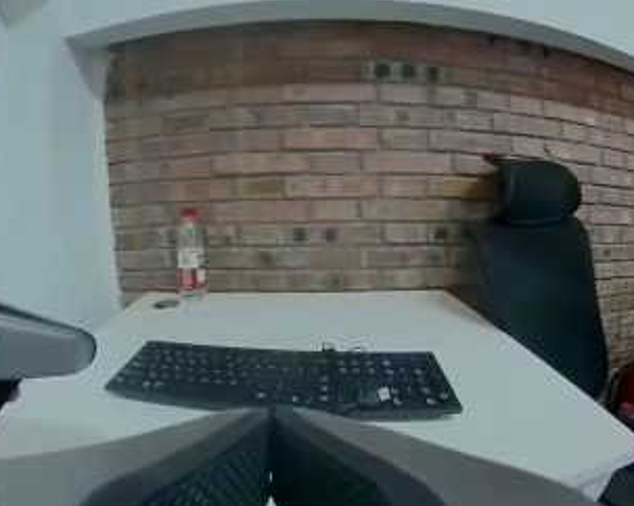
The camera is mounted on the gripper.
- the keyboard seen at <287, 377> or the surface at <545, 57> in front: The keyboard seen at <287, 377>
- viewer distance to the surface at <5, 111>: 18 inches
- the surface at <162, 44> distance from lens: 27 inches
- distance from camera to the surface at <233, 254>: 31 inches
